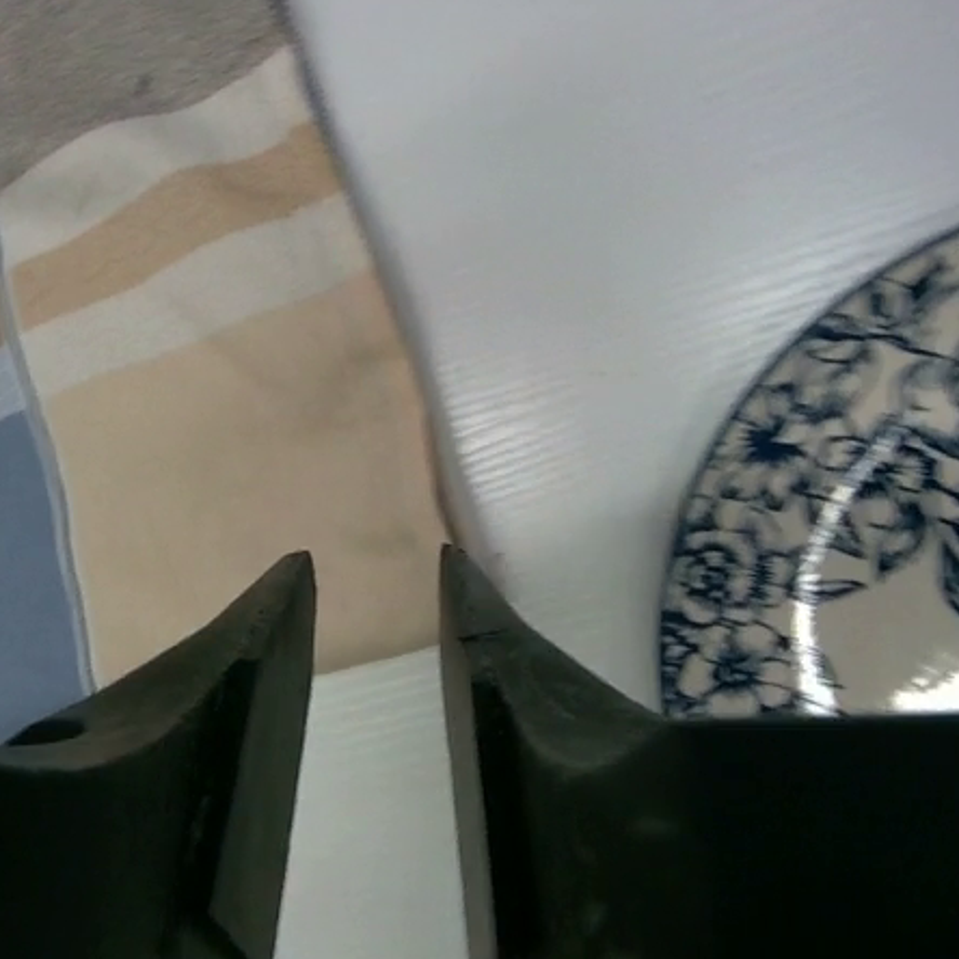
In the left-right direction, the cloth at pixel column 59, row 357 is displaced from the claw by five inches left.
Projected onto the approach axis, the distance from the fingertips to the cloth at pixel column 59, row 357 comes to six inches.
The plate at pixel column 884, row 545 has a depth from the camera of eight inches.
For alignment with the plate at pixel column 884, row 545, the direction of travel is right.
